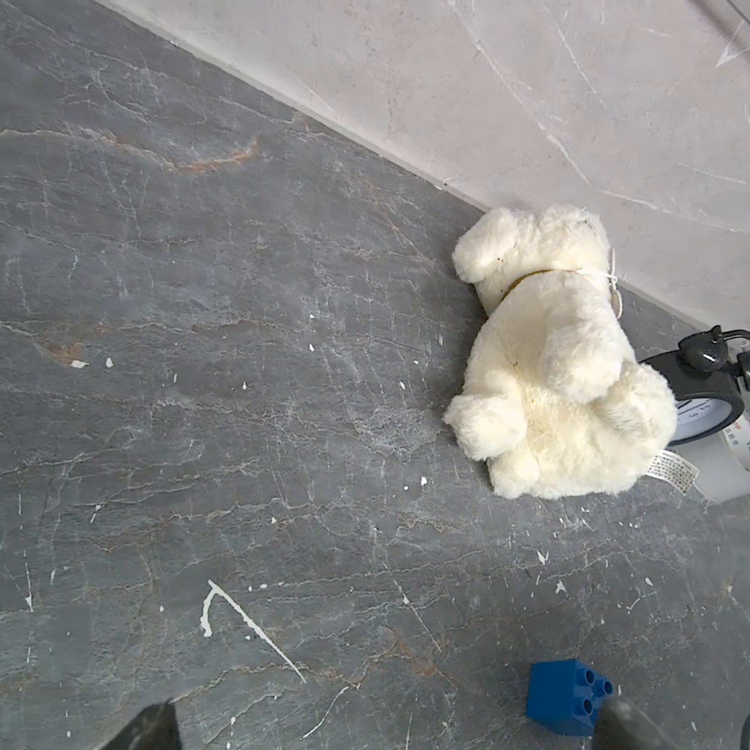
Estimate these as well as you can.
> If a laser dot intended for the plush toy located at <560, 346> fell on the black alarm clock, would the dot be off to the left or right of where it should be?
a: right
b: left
a
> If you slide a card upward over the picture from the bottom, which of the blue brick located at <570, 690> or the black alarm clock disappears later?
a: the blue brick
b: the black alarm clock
b
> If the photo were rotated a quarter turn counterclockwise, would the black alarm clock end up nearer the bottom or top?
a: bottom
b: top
b
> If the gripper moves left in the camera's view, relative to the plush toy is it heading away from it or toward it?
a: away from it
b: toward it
a
